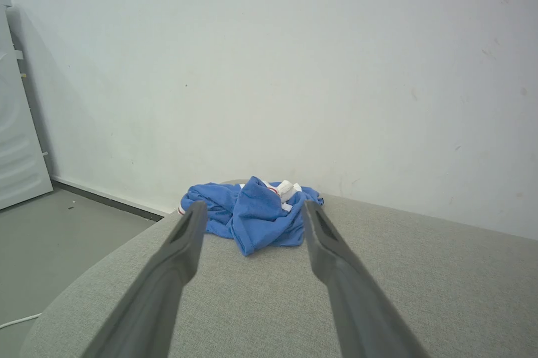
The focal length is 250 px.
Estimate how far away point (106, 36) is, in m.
0.850
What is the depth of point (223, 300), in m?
0.281
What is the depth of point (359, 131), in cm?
62.9
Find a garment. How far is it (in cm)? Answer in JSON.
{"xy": [247, 217], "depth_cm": 36.3}
